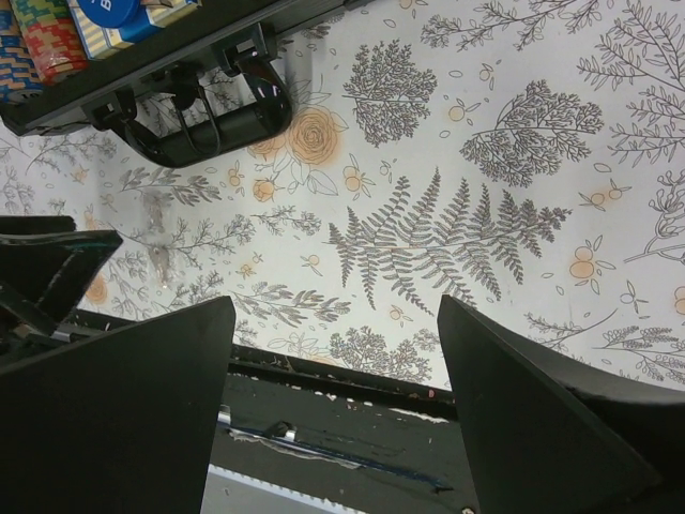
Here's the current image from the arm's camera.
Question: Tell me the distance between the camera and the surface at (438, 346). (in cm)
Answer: 30.3 cm.

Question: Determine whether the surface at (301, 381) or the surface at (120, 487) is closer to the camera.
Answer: The surface at (120, 487).

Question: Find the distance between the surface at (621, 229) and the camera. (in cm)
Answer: 24.0 cm.

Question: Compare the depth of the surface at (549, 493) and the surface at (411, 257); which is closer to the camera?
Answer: The surface at (549, 493).

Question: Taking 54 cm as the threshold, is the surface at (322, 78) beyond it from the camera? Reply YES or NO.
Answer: NO.

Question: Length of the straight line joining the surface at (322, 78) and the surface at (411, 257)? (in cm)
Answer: 13.5 cm.

